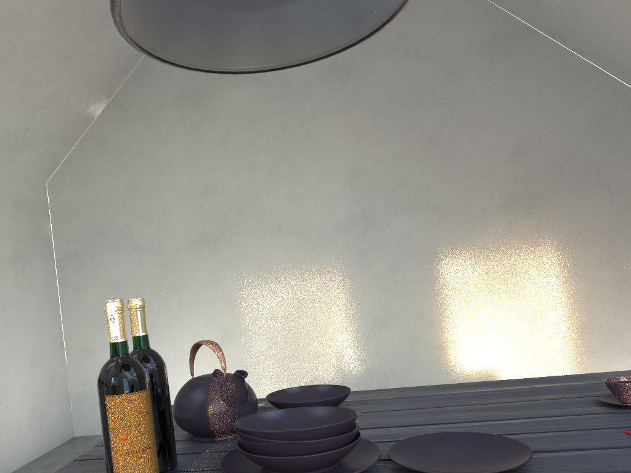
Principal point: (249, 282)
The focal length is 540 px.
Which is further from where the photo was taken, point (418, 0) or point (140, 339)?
point (418, 0)

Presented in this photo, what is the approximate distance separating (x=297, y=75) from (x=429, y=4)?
1.21 meters

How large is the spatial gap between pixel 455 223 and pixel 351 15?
3.83 meters

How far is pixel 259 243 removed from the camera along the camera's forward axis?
4.67 metres

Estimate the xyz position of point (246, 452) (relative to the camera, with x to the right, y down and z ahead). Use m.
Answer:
(-0.01, 0.30, 0.93)

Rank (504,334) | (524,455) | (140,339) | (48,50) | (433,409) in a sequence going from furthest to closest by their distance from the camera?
(504,334), (48,50), (433,409), (140,339), (524,455)

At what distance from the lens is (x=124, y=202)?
4.88 m

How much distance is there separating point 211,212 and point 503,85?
8.56ft

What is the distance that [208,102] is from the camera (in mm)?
4751

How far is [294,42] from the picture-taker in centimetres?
95

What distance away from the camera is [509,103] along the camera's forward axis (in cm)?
433

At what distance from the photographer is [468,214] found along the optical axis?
4.38 meters

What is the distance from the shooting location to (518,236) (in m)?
4.32

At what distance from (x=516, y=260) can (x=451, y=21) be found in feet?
6.60

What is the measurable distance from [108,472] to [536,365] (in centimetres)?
422

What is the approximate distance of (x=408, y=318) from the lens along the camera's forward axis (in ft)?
14.6

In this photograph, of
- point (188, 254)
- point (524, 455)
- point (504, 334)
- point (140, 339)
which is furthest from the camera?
point (188, 254)

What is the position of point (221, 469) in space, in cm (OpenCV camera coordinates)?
(-5, 33, 96)

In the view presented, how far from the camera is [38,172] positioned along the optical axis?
15.8 ft

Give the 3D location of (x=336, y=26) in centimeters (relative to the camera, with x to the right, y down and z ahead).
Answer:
(15, -43, 91)

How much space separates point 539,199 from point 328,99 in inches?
74.1

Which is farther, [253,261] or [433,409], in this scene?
[253,261]

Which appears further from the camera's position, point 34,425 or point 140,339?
point 34,425
